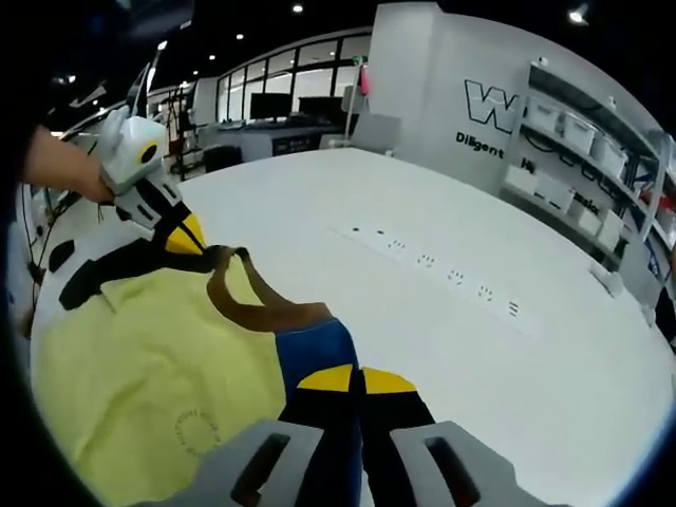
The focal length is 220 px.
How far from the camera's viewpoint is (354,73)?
2435 millimetres

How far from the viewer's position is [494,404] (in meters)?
0.12

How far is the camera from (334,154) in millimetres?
732

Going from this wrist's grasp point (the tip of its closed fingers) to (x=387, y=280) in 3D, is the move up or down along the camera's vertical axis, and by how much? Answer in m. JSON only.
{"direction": "up", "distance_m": 0.038}

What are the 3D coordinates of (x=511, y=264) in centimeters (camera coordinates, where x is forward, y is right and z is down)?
(29.2, 26.1, 0.1)

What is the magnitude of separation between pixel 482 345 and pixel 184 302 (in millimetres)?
278

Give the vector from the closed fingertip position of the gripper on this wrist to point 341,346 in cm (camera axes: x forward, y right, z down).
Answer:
(1.5, -1.7, 0.0)

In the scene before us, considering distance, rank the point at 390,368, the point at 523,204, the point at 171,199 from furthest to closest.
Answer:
the point at 523,204 → the point at 171,199 → the point at 390,368

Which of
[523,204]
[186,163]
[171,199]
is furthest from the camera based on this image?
[186,163]

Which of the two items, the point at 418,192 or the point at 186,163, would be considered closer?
the point at 418,192

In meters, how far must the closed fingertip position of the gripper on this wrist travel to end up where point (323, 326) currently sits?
0.04

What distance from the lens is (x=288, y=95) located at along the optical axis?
2.20 meters

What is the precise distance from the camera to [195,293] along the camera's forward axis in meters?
0.17

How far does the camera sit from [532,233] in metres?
0.43

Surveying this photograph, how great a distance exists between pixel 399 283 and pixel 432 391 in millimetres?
118

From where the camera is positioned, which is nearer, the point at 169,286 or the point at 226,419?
the point at 226,419

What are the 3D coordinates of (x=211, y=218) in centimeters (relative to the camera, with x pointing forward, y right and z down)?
(29.5, -21.6, -7.2)

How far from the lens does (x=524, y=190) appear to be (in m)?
1.28

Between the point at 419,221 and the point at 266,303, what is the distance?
0.28 m

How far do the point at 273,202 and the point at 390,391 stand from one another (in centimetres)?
34.6

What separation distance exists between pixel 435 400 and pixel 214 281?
215 millimetres

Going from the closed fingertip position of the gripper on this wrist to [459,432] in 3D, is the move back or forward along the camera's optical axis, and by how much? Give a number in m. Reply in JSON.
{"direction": "back", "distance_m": 0.080}

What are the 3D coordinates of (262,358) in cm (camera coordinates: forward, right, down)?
(13.8, -6.1, 6.6)

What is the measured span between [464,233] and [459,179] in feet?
6.92

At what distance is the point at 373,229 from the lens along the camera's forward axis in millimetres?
311

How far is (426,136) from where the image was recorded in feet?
6.53

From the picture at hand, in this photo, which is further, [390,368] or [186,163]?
[186,163]
